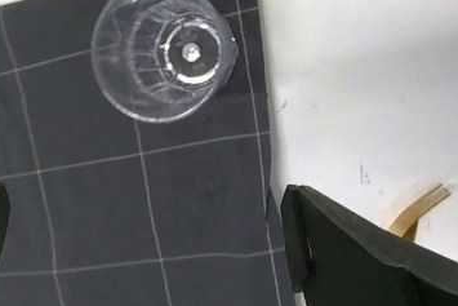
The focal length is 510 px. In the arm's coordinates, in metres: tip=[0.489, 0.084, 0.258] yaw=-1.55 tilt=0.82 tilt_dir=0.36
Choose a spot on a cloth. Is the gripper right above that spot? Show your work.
Cloth: at (138, 302)
Spot straight below the gripper: (264, 124)
Error right in the image ≈ -0.101 m
Error up in the image ≈ -0.154 m
Image right, in the arm's axes = (cos(yaw), sin(yaw)) = (cos(-1.55), sin(-1.55)) = (0.021, -1.000)
Image up, in the arm's axes = (-sin(yaw), cos(yaw)) = (1.000, 0.021)
Move = error right * image right + error up * image up = -0.101 * (0.021, -1.000) + (-0.154) * (1.000, 0.021) = (-0.156, 0.098) m
Goal = tip + move = (0.489, 0.084) + (-0.156, 0.098) = (0.333, 0.182) m
Distance to move = sqrt((-0.156)^2 + 0.098^2) = 0.184 m
Lined up (within 0.02 m)? 0.184 >= 0.02, so no
